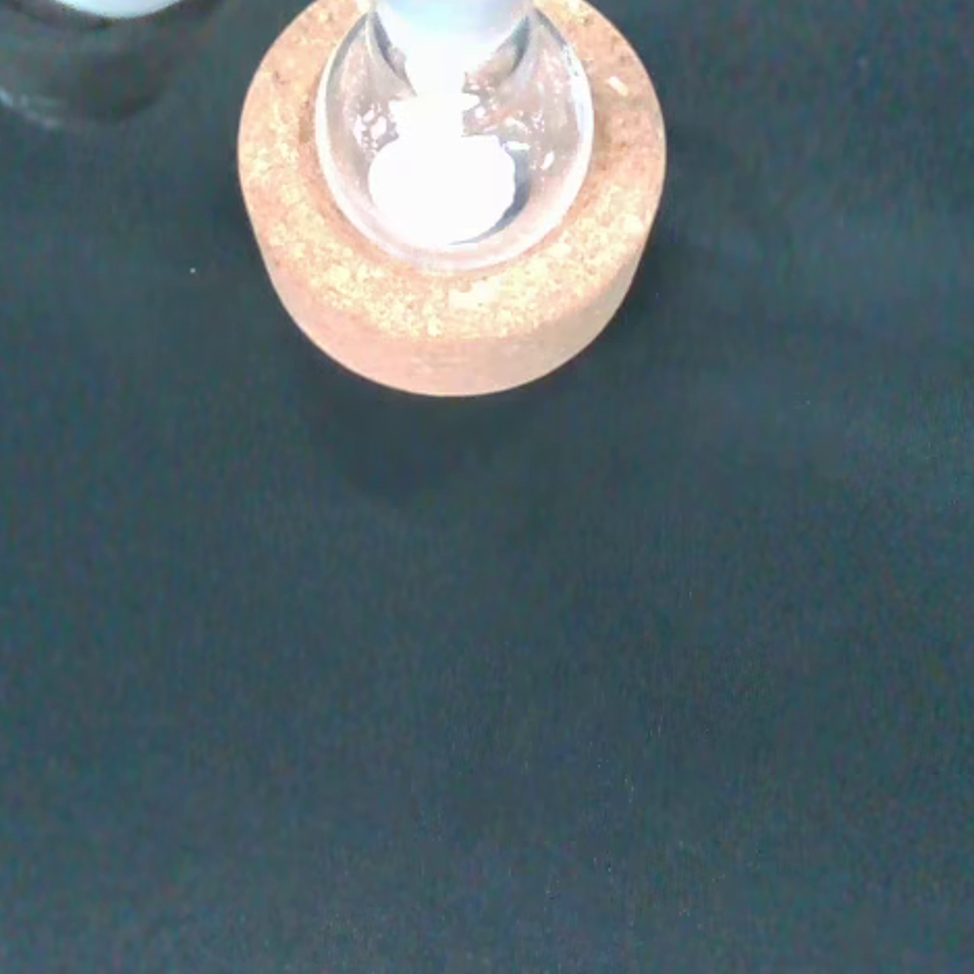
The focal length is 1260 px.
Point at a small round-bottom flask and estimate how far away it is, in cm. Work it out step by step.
Pixel: (455, 96)
Edges: (314, 124), (592, 124)
Apparent span = 592 - 314 = 278 px
Actual span ~ 5.0 cm
Depth = focal length * actual span / apparent span = 1260 * 5.0 / 278 = 22.7 cm
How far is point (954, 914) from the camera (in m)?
0.224
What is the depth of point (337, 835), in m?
0.227
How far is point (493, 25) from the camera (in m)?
0.193
